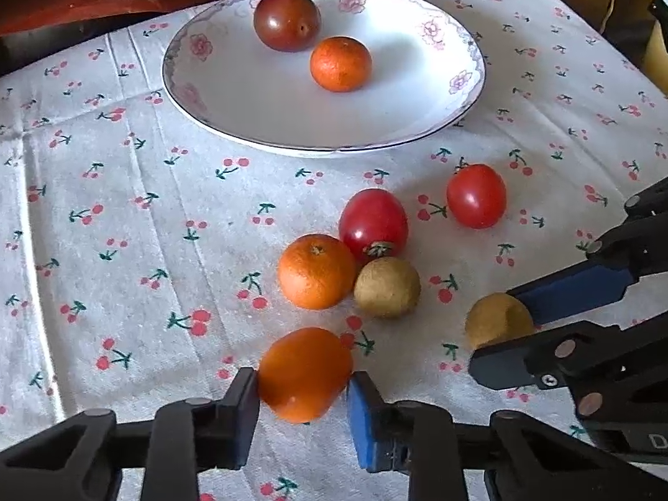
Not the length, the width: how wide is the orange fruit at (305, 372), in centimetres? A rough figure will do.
3 centimetres
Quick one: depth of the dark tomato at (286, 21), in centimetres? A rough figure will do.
25 centimetres
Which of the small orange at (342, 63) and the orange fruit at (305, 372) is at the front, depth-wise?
the orange fruit
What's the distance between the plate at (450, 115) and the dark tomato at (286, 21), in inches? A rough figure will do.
5 inches
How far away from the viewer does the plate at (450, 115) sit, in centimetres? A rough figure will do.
21 centimetres
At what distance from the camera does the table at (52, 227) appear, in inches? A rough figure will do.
8 inches
